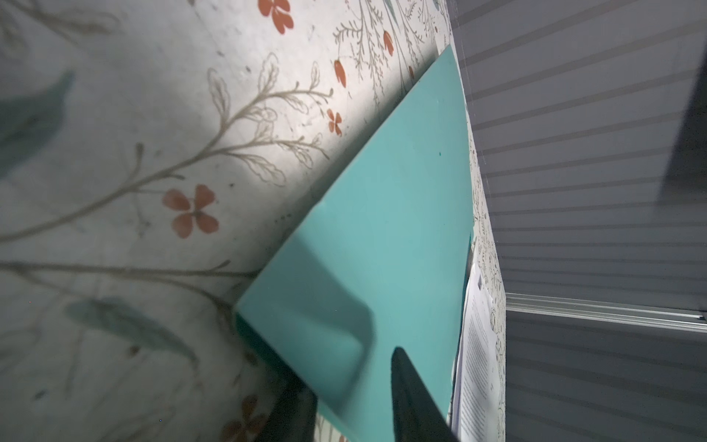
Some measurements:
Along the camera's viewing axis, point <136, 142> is 6 cm out.
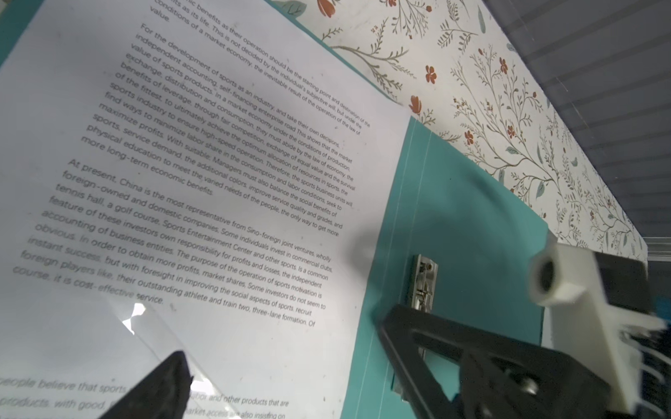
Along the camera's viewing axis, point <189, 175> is 14 cm out.
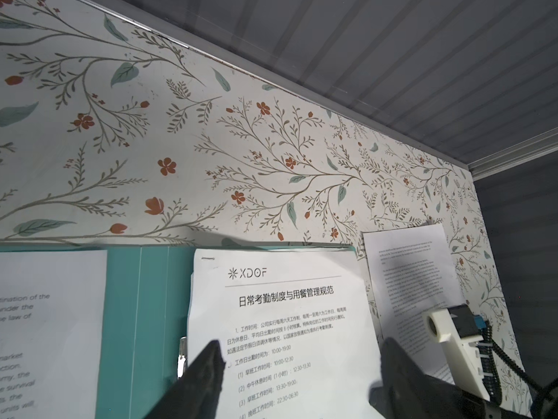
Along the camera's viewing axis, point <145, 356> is 20 cm out.
